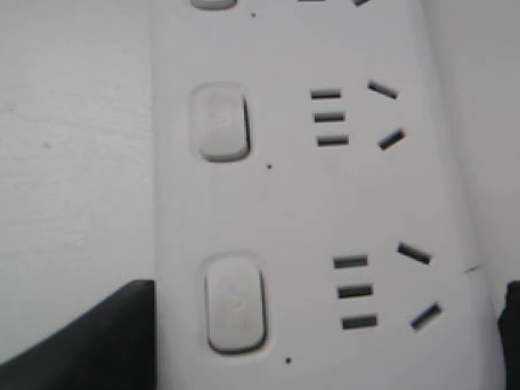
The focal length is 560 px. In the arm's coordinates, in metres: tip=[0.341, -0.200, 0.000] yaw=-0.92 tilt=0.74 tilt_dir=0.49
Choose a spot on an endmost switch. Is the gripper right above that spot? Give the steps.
Endmost switch: pixel (233, 277)
Spot straight below the gripper: (336, 344)
Error right in the image ≈ -0.022 m
Error up in the image ≈ 0.012 m
Image right, in the arm's axes = (cos(yaw), sin(yaw)) = (cos(-0.92), sin(-0.92)) = (0.606, -0.796)
Image up, in the arm's axes = (-sin(yaw), cos(yaw)) = (0.796, 0.606)
Move = error right · image right + error up · image up = -0.022 · (0.606, -0.796) + 0.012 · (0.796, 0.606) = (-0.004, 0.025) m
New position = tip + move = (0.341, -0.200) + (-0.004, 0.025) = (0.337, -0.175) m
Length of the move = √((-0.004)² + 0.025²) = 0.025 m
Lined up (within 0.02 m)? 0.025 ≥ 0.02, so no
